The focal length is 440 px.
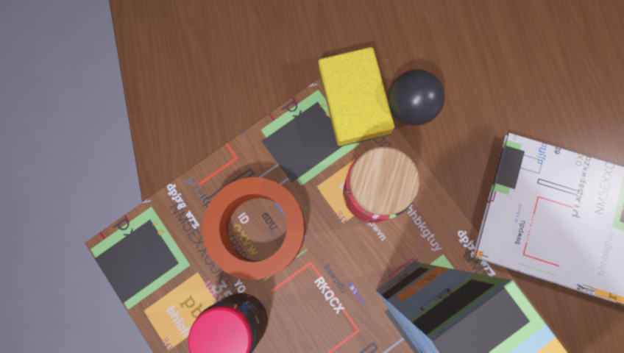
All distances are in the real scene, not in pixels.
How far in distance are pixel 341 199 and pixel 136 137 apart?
0.273 metres

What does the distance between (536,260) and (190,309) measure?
0.411 metres

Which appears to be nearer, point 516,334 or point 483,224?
point 516,334

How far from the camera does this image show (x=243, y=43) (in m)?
0.581

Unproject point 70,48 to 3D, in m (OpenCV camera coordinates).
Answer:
(-0.785, -0.417, 1.435)

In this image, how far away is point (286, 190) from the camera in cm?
49.9

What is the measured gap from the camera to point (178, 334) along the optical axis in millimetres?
525

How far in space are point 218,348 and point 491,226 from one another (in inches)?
13.15

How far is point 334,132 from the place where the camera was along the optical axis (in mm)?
552

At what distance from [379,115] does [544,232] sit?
237mm

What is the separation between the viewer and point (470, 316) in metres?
0.252

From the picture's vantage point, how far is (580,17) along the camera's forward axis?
22.58 inches

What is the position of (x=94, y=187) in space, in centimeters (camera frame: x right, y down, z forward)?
(-67.0, 3.3, 136.3)

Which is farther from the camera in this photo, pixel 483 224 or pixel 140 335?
pixel 140 335

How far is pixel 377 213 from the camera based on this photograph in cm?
43.2

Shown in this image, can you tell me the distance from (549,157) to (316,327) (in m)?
0.345

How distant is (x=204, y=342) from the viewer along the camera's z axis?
413mm

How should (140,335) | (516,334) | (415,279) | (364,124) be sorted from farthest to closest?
(140,335) → (364,124) → (415,279) → (516,334)

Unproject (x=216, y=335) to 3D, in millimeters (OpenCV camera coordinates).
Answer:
(-89, 149, 413)

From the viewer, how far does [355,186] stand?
0.435m

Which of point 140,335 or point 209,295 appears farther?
point 140,335

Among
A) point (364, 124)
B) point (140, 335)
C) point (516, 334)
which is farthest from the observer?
point (140, 335)

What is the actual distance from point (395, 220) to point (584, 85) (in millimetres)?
297
